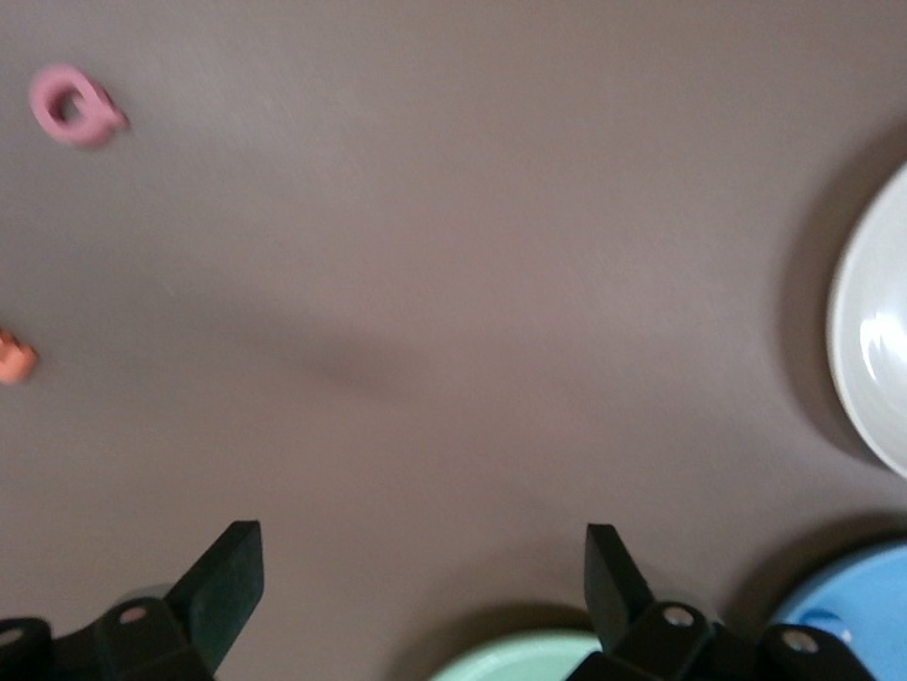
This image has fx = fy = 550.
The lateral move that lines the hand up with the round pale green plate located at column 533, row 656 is 0.053 metres right.
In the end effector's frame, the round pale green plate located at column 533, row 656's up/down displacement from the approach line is 0.127 metres down.
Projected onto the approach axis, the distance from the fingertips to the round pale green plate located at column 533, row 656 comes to 0.138 metres.
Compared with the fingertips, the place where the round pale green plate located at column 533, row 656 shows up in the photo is lower.
